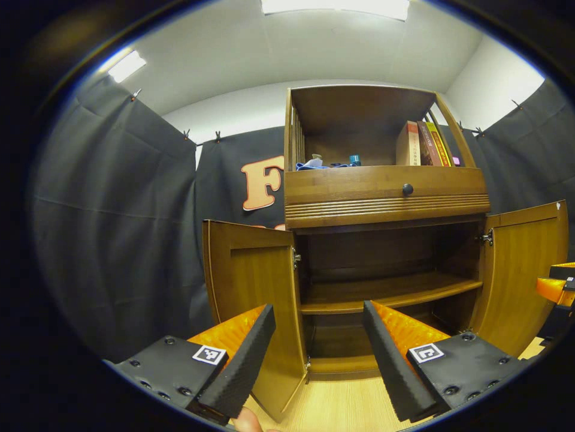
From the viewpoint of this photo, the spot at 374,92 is 548 millimeters away.
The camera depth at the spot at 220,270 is 188 millimeters.
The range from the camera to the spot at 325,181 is 426 millimeters.
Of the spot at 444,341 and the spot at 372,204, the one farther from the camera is the spot at 372,204.
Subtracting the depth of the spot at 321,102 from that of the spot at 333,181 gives -229 millimeters.
